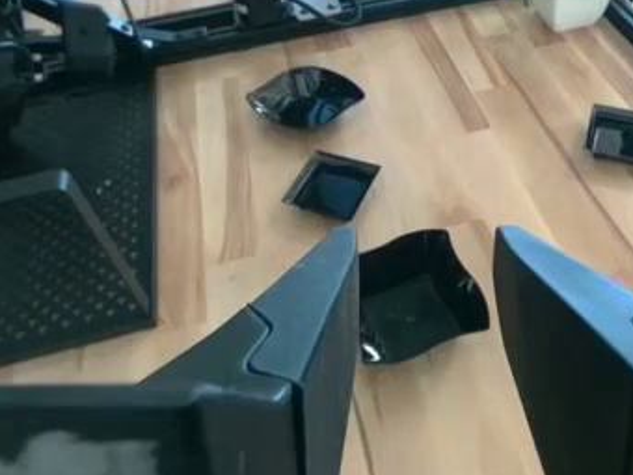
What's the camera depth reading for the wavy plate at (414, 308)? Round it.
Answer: 43 cm
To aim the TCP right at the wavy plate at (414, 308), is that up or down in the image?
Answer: down
